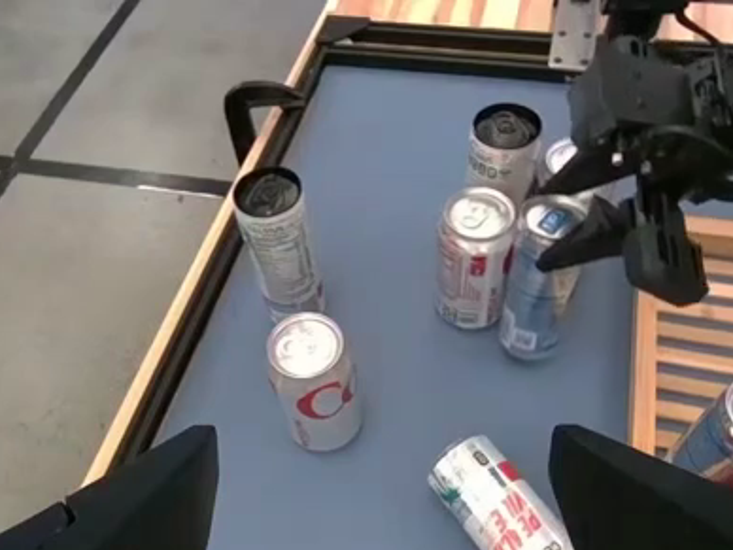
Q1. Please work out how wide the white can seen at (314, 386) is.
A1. About 60 mm.

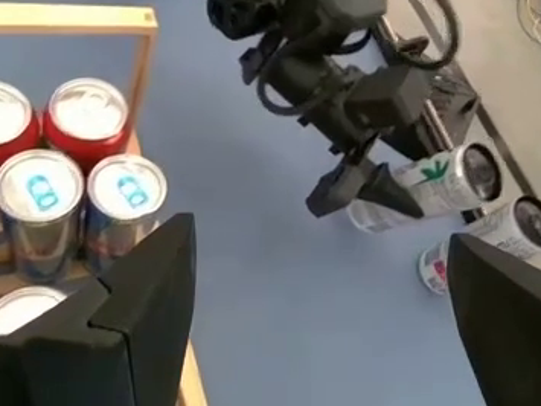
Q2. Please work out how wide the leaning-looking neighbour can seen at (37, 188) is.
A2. About 52 mm.

